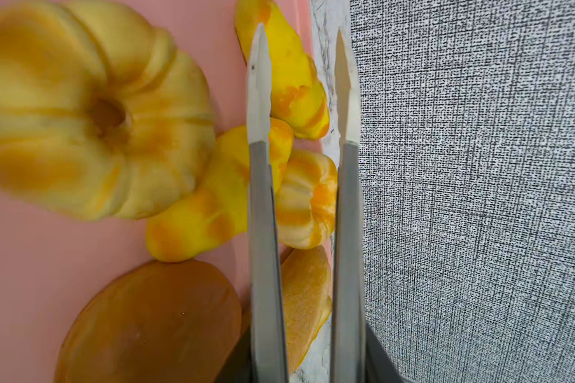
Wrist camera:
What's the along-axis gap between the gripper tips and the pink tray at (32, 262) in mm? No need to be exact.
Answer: 30 mm
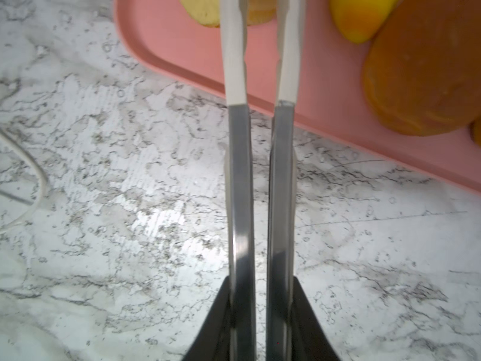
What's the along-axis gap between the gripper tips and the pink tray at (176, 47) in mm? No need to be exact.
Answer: 114 mm
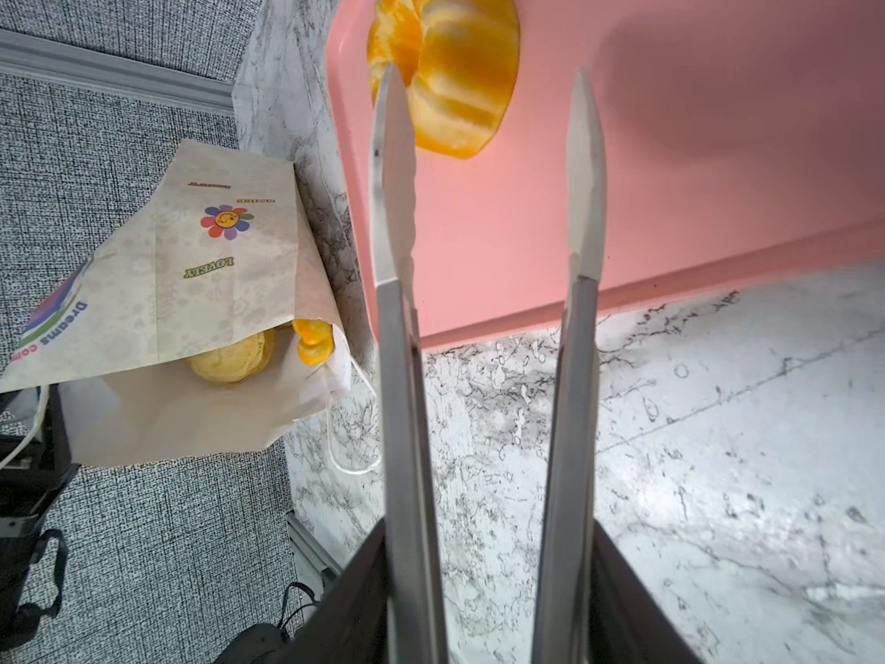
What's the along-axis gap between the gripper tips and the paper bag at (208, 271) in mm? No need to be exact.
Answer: 255 mm
